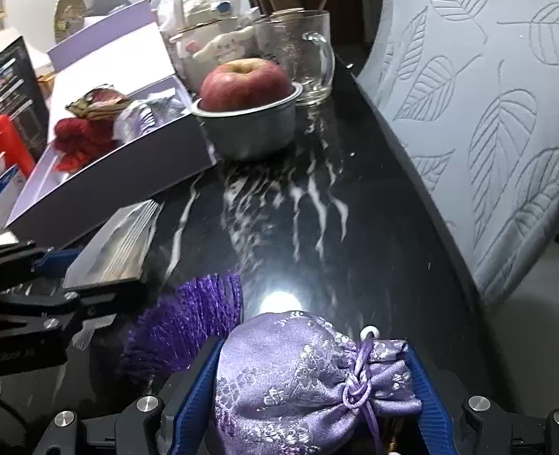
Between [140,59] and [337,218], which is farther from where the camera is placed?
[140,59]

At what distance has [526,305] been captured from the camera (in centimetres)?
80.5

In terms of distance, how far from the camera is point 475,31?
0.269 meters

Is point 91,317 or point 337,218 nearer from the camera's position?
point 91,317

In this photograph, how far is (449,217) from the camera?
319 millimetres

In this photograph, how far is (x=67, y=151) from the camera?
0.344 metres

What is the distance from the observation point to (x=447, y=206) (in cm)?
32.4

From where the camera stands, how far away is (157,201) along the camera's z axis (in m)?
0.269

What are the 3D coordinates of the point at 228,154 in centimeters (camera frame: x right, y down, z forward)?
(-4.6, -6.4, 26.7)

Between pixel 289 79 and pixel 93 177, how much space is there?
19.0 centimetres

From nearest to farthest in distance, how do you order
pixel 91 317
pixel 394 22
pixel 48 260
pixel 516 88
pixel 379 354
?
1. pixel 379 354
2. pixel 91 317
3. pixel 48 260
4. pixel 516 88
5. pixel 394 22

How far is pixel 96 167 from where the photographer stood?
237 mm

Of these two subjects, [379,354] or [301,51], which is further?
[301,51]

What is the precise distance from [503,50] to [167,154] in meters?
0.363

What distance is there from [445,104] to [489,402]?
37.3 centimetres

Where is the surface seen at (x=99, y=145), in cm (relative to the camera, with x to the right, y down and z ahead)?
(-24.0, -11.2, 35.3)

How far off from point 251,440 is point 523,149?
30.8cm

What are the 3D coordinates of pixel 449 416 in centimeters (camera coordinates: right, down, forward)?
(4.2, 4.7, 5.9)

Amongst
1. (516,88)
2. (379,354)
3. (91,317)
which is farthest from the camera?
(516,88)

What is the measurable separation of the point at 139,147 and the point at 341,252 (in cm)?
19.3

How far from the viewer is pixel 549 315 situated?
29.34 inches

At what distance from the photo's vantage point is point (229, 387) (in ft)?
0.284

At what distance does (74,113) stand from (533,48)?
0.550 m
